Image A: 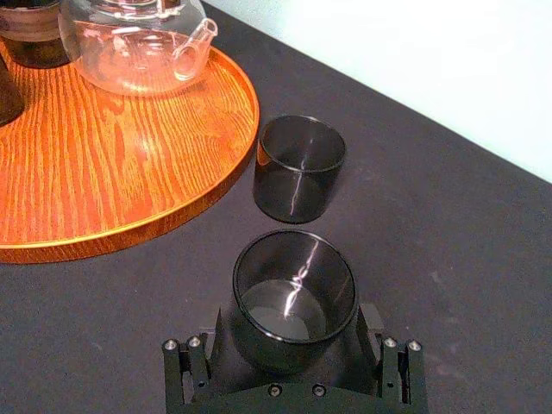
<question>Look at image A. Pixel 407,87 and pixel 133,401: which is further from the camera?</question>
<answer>Pixel 407,87</answer>
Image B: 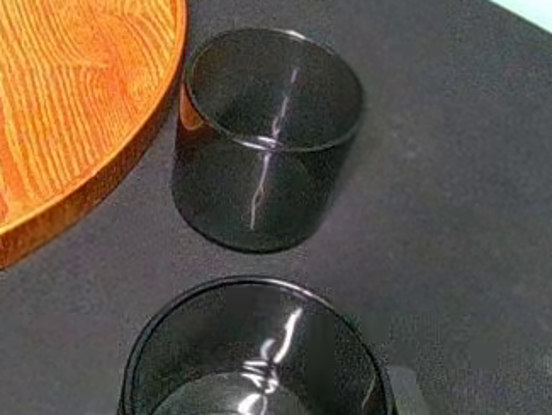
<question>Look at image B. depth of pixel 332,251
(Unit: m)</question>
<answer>0.265 meters</answer>
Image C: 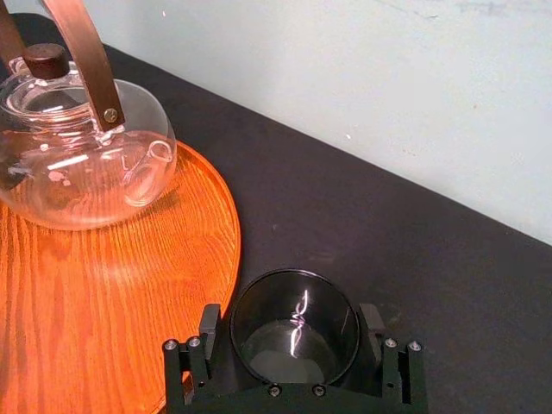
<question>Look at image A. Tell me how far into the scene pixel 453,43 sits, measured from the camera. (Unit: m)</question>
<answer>0.347 meters</answer>
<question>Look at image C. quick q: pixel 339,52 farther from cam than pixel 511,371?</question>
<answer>Yes</answer>
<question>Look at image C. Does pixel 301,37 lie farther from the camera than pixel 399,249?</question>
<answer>Yes</answer>
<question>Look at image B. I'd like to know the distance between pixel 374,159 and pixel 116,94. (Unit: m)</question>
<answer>0.118 meters</answer>
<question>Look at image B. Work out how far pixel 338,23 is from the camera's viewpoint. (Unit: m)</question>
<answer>0.359 meters</answer>
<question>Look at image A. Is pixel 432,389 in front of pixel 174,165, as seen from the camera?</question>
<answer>Yes</answer>
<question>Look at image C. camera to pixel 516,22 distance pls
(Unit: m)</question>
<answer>0.224 meters</answer>
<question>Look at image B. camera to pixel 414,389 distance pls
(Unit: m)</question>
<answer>0.173 meters</answer>
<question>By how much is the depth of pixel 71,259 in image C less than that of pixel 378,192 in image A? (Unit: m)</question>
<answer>0.048 meters</answer>
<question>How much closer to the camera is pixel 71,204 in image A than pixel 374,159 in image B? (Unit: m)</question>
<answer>0.049 meters</answer>
